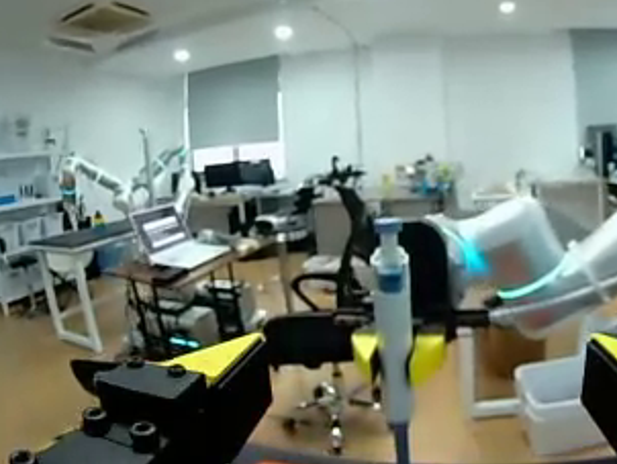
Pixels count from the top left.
What depth does the camera see pixel (542, 70) at?
about 13.9ft
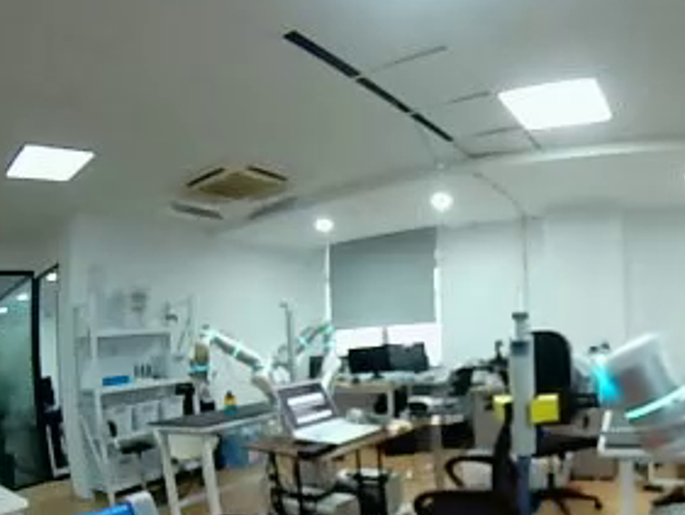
What depth does the camera see pixel (254, 513) at?
about 11.0ft
